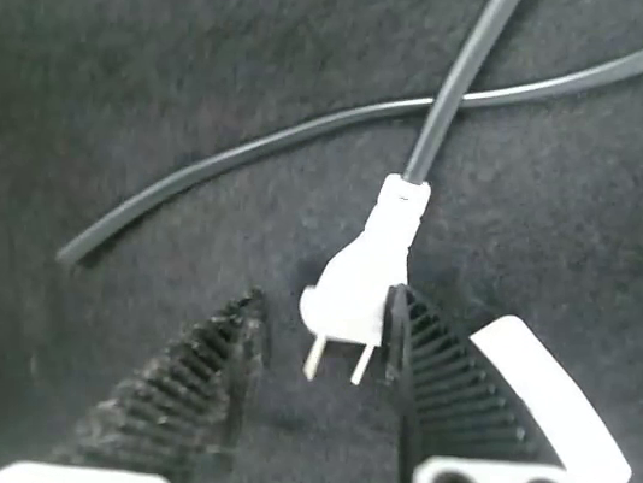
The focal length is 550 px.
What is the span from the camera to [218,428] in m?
0.094

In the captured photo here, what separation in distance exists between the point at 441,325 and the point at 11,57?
107mm

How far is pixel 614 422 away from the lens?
0.153 m

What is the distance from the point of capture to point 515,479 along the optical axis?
0.076 meters

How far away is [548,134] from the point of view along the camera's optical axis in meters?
0.121

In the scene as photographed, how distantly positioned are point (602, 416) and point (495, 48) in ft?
0.341

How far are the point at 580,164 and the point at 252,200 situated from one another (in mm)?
75

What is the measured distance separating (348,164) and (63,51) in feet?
0.216

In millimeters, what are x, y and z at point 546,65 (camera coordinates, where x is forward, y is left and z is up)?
(115, -47, 37)

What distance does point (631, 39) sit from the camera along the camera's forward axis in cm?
11.2

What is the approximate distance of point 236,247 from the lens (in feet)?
0.438

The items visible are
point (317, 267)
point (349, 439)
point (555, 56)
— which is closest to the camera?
point (555, 56)

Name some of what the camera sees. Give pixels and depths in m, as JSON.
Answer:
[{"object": "white plug", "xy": [361, 277], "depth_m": 0.132}]

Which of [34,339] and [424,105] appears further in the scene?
[34,339]

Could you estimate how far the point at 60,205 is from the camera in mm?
130

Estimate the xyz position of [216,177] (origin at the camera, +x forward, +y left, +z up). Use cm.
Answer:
(12.6, 2.4, 1.5)

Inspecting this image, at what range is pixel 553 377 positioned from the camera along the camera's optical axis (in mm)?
141

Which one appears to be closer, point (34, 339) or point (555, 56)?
point (555, 56)
